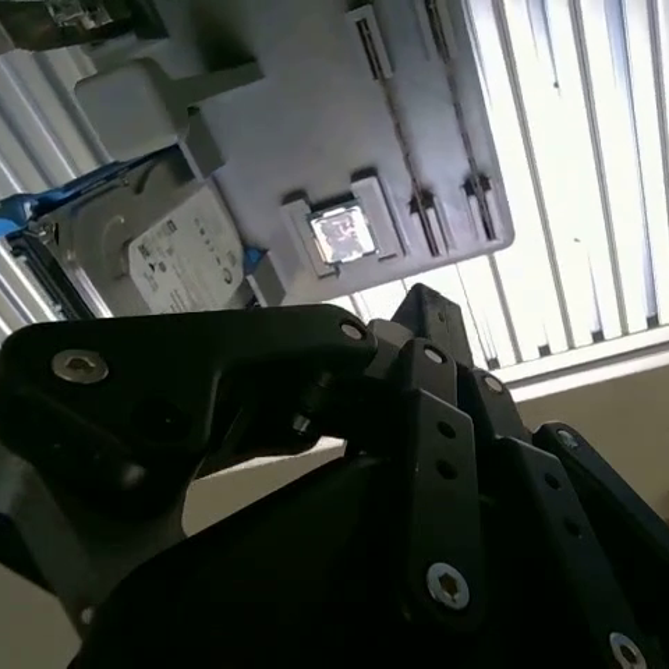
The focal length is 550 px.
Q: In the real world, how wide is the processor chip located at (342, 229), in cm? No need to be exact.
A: 4
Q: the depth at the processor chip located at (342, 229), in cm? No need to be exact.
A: 34
